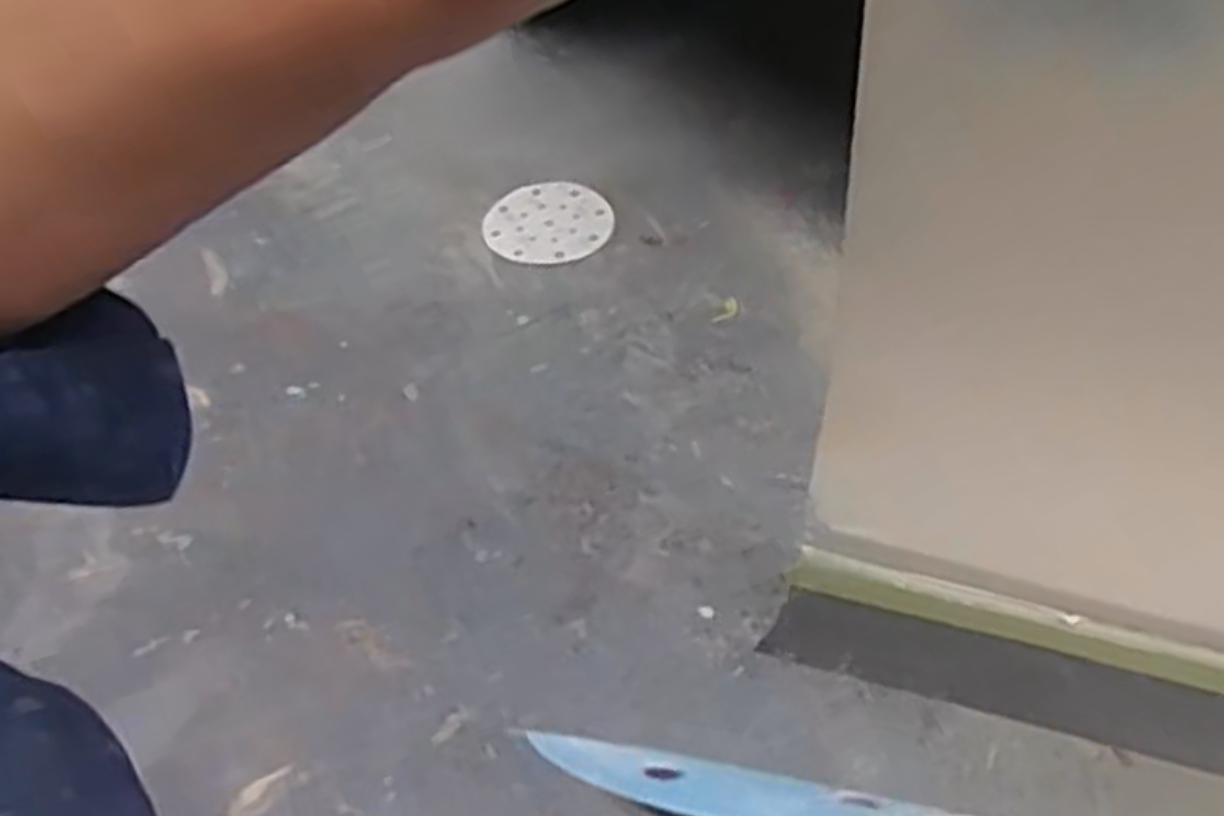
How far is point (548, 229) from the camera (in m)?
1.268
